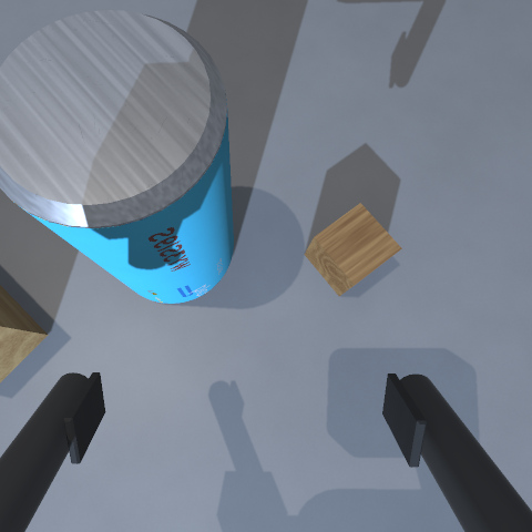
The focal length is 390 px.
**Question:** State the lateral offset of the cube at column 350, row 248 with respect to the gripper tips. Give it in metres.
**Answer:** right 0.051

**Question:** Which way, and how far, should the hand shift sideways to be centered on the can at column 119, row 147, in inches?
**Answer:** left 1.2

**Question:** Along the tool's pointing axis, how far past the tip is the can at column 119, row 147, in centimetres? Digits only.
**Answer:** 1.6

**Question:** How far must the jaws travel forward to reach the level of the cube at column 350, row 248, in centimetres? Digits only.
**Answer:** 9.5

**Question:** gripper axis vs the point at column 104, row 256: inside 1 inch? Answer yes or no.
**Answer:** no

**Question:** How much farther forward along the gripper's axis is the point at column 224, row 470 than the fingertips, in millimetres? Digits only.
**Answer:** 63

